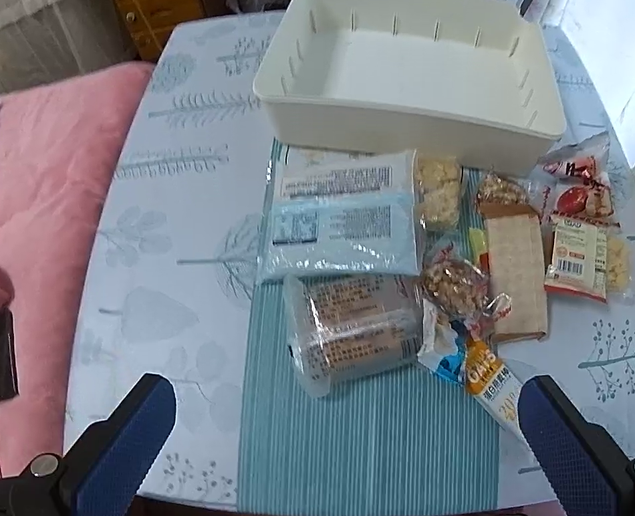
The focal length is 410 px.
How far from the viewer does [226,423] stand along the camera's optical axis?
348 mm

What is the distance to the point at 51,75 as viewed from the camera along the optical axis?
4.306ft

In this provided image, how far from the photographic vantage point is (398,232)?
0.350m

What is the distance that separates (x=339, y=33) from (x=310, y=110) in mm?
240

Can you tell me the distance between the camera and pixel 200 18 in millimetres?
1247

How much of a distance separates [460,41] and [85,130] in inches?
26.72

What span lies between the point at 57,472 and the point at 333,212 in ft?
1.090

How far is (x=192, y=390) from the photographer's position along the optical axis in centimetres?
36.2

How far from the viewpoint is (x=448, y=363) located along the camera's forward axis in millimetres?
306

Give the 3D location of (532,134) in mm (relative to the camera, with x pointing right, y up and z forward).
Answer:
(204, 119, 344)

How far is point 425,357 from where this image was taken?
30.0cm

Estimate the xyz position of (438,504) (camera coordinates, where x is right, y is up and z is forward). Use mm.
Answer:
(103, -217, 303)

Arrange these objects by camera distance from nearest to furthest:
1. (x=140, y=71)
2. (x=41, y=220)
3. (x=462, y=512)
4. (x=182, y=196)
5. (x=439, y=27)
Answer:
1. (x=462, y=512)
2. (x=182, y=196)
3. (x=439, y=27)
4. (x=41, y=220)
5. (x=140, y=71)

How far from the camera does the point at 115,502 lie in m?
0.075

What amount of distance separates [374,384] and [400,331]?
2.33 inches

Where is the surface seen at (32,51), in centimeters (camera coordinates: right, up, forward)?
(-114.1, 81.4, 118.7)

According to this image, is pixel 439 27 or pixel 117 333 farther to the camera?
pixel 439 27

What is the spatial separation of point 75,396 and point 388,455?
0.323 metres

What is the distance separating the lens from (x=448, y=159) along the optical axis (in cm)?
41.2

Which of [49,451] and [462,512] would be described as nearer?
[462,512]

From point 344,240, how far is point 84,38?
146.9 cm

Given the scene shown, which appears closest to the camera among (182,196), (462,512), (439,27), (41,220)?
(462,512)

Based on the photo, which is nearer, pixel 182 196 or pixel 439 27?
pixel 182 196
